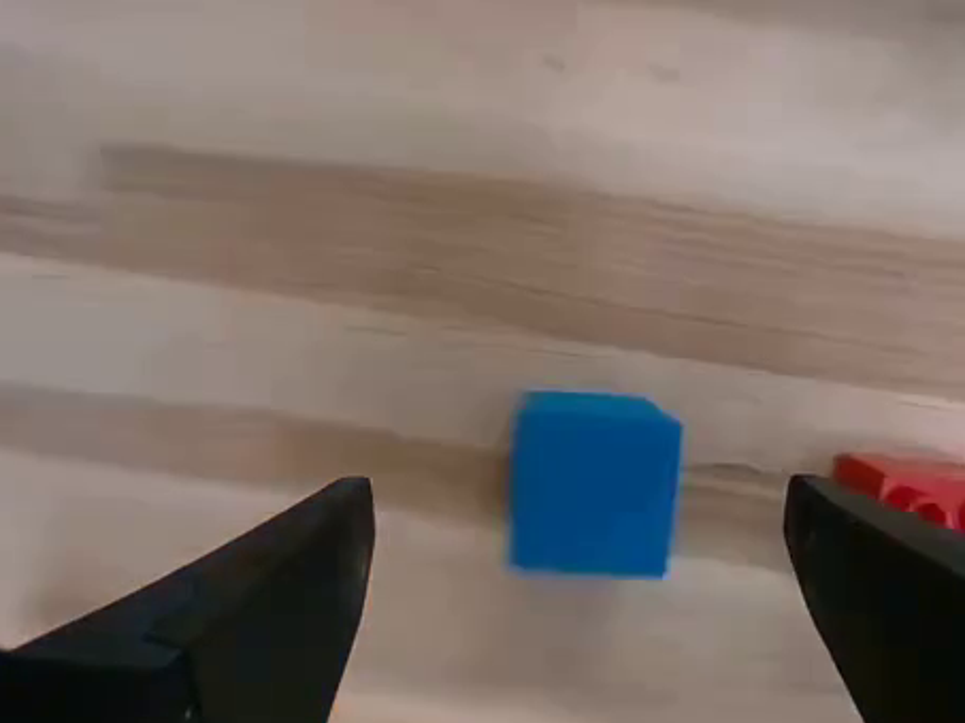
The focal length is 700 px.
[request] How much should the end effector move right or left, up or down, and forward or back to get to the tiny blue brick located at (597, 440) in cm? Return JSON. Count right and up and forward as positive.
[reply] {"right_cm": 0.3, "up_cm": 0.2, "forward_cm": 1.9}
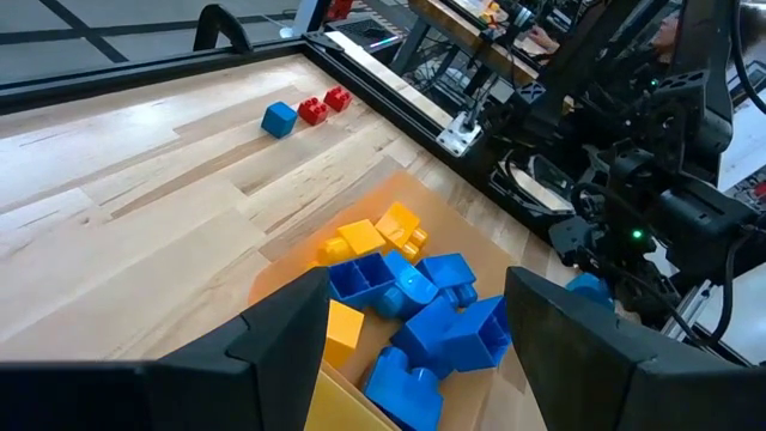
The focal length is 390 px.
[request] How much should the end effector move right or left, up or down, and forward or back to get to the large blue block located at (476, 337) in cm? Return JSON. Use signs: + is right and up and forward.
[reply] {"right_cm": 6.0, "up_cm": -13.3, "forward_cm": 15.5}
